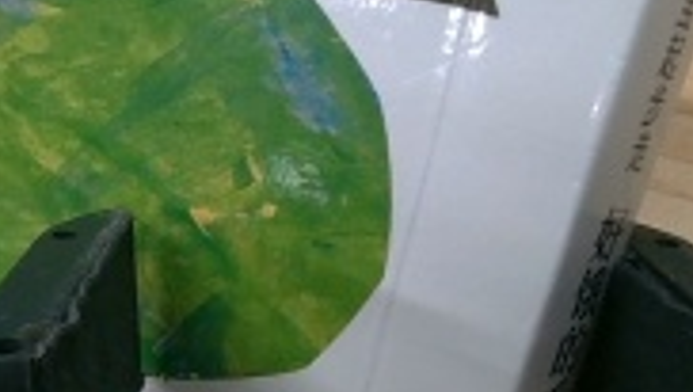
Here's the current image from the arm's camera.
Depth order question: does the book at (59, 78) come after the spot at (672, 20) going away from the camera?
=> yes
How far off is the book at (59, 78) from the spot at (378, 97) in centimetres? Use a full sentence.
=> In the real scene, the spot at (378, 97) and the book at (59, 78) are separated by 3.9 centimetres, point to point.
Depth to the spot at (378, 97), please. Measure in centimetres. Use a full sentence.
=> The estimated depth of the spot at (378, 97) from the camera is 8.0 centimetres.
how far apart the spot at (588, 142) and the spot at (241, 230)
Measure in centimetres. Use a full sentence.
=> From the spot at (588, 142) to the spot at (241, 230) it is 3.5 centimetres.
